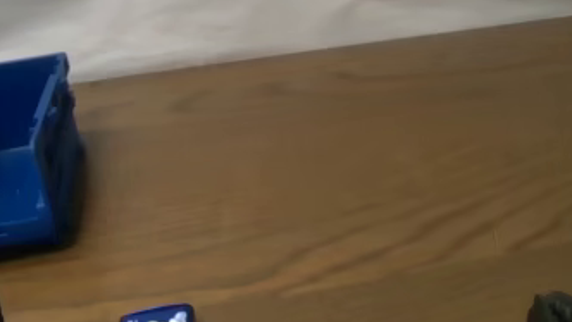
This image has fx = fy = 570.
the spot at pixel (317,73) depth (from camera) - 585 mm
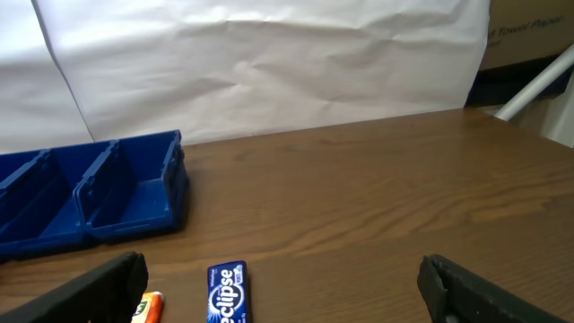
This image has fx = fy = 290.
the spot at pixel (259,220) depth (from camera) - 386 mm
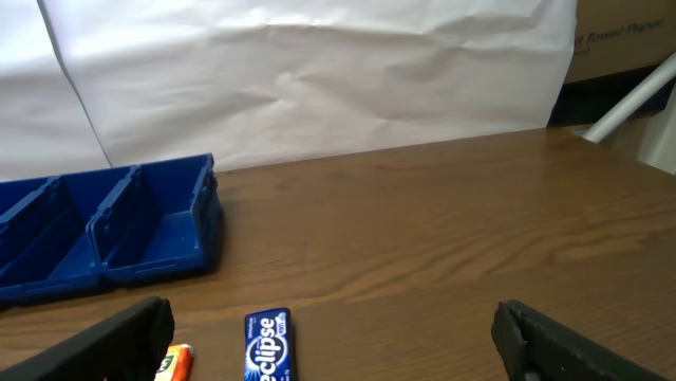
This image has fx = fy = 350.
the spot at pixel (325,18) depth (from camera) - 508 mm
